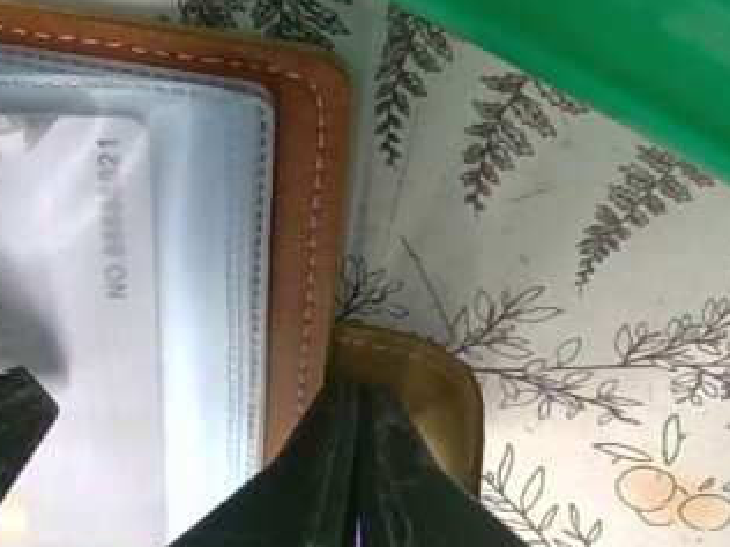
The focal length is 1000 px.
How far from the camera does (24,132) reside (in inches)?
4.84

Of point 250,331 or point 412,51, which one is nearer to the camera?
point 412,51

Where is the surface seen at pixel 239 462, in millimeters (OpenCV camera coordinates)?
(-20, 29, 154)

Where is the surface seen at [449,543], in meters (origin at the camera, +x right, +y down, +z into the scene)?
(0.007, 0.024, 0.087)

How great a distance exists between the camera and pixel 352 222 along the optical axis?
13.4cm

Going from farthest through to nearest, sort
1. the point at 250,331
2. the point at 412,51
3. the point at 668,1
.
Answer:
the point at 250,331 → the point at 412,51 → the point at 668,1

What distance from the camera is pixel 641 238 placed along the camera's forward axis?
129mm

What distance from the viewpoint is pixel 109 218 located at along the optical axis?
13.0 centimetres

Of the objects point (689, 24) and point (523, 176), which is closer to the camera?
point (689, 24)

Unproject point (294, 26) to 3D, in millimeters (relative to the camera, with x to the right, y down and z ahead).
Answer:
(-8, -30, 120)

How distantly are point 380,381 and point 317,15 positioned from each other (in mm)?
53

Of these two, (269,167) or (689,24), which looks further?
(269,167)

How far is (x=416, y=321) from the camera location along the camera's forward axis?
0.142 metres

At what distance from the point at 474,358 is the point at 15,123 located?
0.070 metres

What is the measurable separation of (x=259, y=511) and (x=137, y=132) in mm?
53

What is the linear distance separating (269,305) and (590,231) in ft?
0.145

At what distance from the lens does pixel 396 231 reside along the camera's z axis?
13.4cm

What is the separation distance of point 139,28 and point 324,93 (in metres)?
0.024

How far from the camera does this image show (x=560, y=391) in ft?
0.477

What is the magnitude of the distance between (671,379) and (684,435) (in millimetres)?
11

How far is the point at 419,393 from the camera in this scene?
0.474ft

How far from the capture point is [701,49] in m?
0.075

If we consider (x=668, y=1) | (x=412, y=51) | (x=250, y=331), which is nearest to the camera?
(x=668, y=1)
